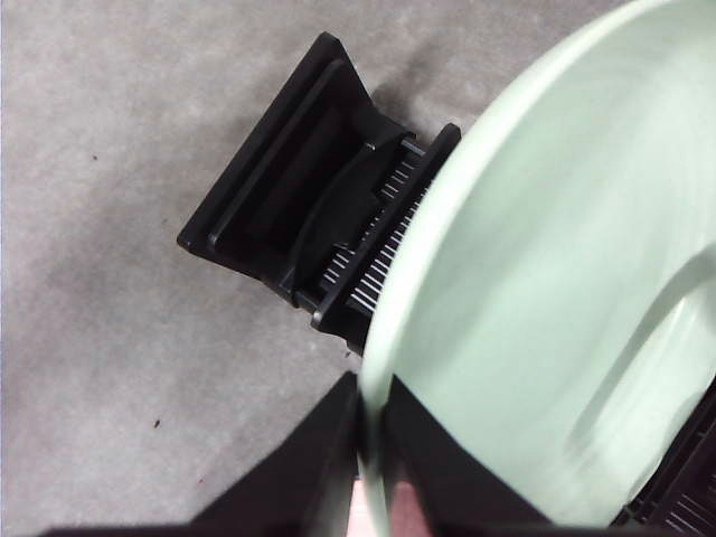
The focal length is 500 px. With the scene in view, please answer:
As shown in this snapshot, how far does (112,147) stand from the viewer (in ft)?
1.098

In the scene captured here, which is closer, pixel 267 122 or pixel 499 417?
pixel 499 417

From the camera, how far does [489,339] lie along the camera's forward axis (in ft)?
0.567

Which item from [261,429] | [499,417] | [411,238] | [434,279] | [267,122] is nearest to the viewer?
[411,238]

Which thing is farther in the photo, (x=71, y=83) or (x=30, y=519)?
(x=71, y=83)

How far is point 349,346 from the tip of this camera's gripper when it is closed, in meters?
0.147

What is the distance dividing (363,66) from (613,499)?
26.3 cm

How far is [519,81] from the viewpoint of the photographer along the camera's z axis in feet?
0.386

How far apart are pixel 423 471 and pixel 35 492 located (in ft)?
1.073

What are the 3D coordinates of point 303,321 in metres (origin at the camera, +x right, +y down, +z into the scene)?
(-0.036, 0.031, 0.288)

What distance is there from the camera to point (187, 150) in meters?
0.323

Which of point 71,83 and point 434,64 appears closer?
point 434,64

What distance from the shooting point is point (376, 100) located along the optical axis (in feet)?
0.985

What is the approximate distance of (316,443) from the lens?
0.284ft

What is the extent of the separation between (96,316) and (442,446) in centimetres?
29.4

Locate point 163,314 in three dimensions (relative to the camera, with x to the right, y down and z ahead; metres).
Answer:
(-0.123, 0.029, 0.307)

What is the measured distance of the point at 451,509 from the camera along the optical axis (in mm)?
68

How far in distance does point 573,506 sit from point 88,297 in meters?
0.295

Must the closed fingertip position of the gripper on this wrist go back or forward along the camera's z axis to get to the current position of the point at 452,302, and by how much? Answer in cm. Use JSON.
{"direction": "forward", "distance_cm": 2.9}

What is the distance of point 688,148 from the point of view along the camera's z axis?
0.585ft

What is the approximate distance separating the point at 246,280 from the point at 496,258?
18.0 centimetres

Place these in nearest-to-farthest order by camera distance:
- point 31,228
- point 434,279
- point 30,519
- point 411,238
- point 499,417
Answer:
point 411,238, point 434,279, point 499,417, point 30,519, point 31,228

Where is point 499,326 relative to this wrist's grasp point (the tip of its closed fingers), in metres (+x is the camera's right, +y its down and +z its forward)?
(0.045, -0.009, 0.051)

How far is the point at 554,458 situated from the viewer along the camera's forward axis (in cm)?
21.8

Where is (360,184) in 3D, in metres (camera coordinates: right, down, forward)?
(-0.003, -0.043, 0.261)

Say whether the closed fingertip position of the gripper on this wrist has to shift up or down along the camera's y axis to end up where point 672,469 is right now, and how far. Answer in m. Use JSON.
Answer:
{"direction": "down", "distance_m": 0.057}

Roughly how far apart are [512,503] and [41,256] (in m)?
0.352
